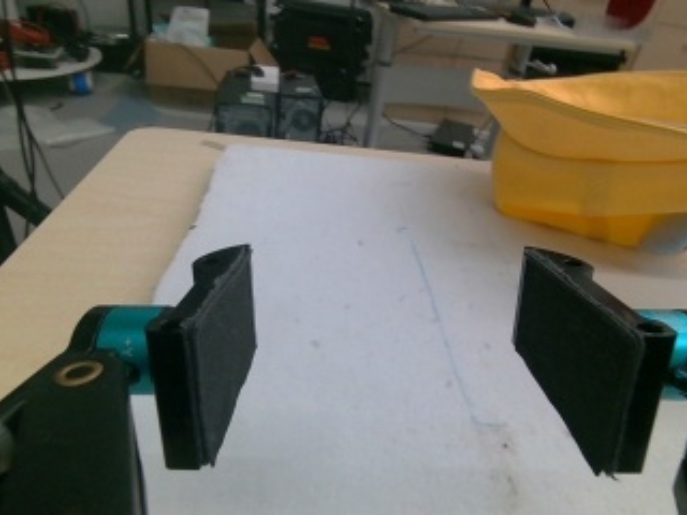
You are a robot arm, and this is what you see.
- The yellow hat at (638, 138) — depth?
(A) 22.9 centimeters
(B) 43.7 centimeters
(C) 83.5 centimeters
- A
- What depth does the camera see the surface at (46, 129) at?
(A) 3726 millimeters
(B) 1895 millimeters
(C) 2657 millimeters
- B
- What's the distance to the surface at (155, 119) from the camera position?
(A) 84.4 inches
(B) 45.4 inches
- A
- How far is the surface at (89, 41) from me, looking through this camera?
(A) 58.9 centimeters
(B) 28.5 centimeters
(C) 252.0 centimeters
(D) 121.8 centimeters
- C
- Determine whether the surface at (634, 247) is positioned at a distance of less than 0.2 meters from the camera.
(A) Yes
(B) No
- B
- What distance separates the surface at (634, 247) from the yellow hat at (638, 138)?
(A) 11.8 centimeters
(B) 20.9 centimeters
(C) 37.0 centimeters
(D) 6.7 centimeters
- A
